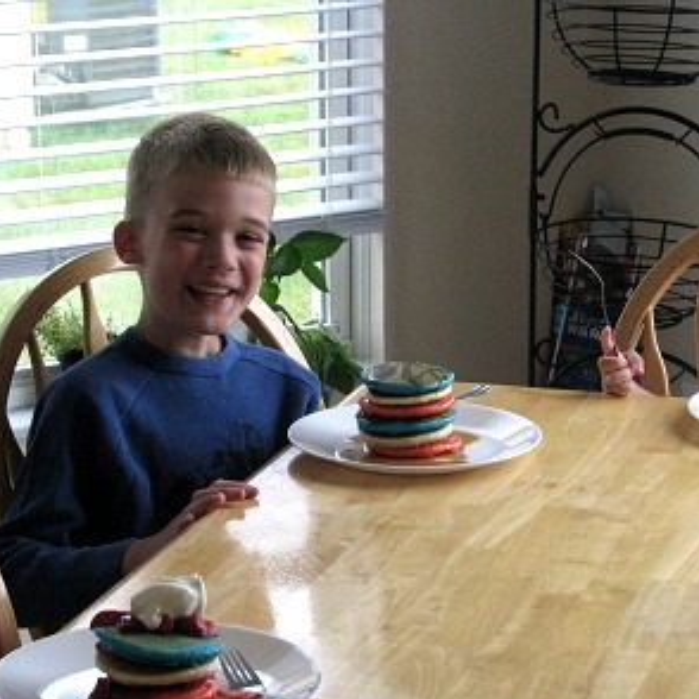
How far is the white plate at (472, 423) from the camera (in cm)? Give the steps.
Endpoints: (288, 439), (542, 436)
Physical size ≈ 27.9 cm
Size in pixels = √((542 − 288)² + (439 − 436)²) = 254 px
Focal length ≈ 2110 px
Depth = focal length × physical size ÷ size in pixels = 2110 × 27.9 ÷ 254 = 231.8 cm
